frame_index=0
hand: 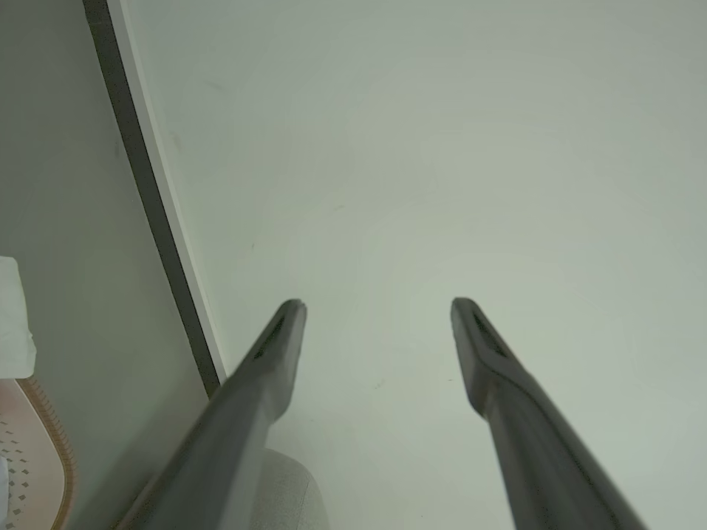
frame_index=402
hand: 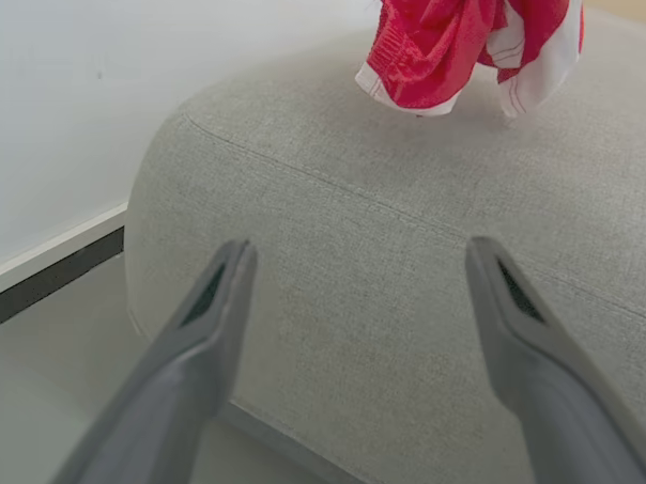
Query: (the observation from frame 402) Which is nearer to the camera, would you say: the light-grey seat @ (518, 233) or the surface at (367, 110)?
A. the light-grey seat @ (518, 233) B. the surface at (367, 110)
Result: A.
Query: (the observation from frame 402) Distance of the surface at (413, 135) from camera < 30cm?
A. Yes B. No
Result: B.
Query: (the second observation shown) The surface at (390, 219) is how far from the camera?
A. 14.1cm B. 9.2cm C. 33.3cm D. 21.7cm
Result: C.
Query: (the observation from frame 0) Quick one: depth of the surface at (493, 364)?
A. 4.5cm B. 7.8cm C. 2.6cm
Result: B.
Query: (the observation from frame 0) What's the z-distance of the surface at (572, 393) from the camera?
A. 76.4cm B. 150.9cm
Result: A.
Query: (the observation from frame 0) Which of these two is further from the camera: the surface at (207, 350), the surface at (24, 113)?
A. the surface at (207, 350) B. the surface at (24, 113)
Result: A.
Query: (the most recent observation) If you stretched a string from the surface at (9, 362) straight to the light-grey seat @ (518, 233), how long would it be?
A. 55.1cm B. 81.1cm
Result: A.
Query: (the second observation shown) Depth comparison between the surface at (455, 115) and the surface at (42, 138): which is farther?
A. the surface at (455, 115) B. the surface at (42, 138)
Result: B.
